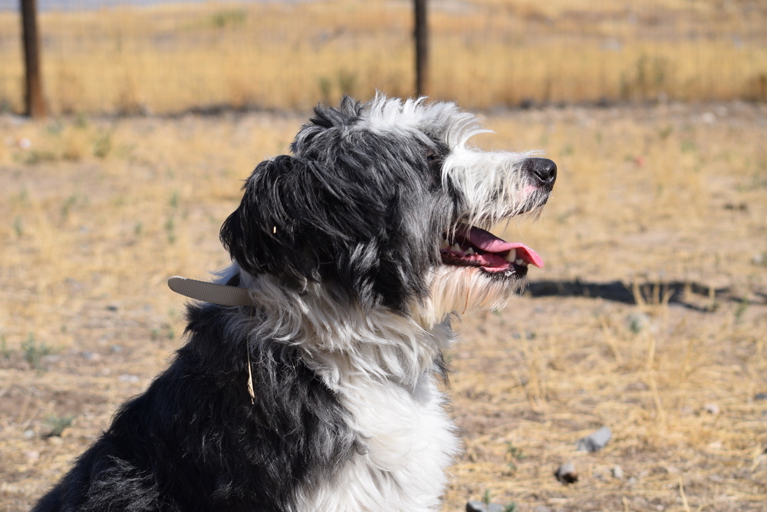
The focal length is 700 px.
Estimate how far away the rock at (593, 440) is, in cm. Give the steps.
Edge pixels: (577, 450), (611, 430)
Actual span ≈ 18.6 cm
Span in pixels = √((611 - 577)² + (450 - 430)²) = 39 px
Depth = focal length × actual span / span in pixels = 700 × 18.6 / 39 = 333.8 cm
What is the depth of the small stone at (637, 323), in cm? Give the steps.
Edge pixels: (627, 322), (651, 322)
Actual span ≈ 15.7 cm
Span in pixels = 651 - 627 = 24 px
Depth = focal length × actual span / span in pixels = 700 × 15.7 / 24 = 457.9 cm
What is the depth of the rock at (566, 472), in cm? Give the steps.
Edge pixels: (554, 474), (578, 474)
Actual span ≈ 10.4 cm
Span in pixels = 578 - 554 = 24 px
Depth = focal length × actual span / span in pixels = 700 × 10.4 / 24 = 303.3 cm
